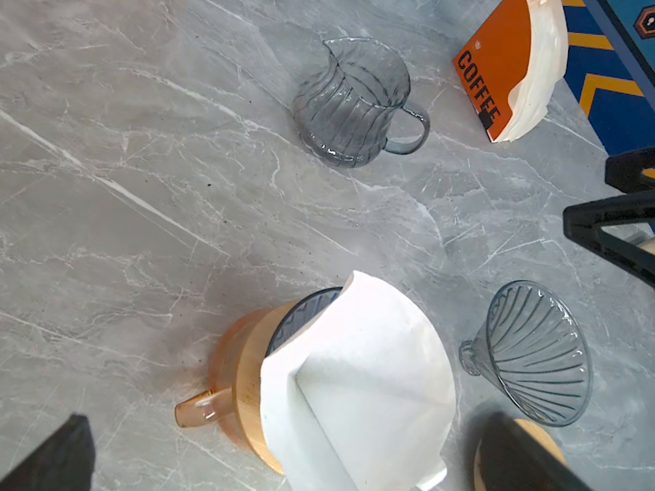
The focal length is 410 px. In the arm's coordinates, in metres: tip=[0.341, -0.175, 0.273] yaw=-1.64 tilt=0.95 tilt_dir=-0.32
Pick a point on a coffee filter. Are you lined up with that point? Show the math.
Coffee filter: at (359, 395)
Spot straight below the gripper: (185, 422)
Offset right in the picture ~ 0.092 m
Offset up in the picture ~ 0.012 m
Picture right, in the arm's axes = (cos(yaw), sin(yaw)) = (cos(-1.64), sin(-1.64)) = (-0.069, -0.998)
Picture up, in the arm's axes = (-sin(yaw), cos(yaw)) = (0.998, -0.069)
Move = offset right * picture right + offset up * picture up = 0.092 * (-0.069, -0.998) + 0.012 * (0.998, -0.069) = (0.006, -0.093) m
Goal = tip + move = (0.341, -0.175) + (0.006, -0.093) = (0.347, -0.268) m
Distance to move = sqrt(0.006**2 + (-0.093)**2) = 0.093 m
Lined up (within 0.02 m)? 0.093 >= 0.02, so no
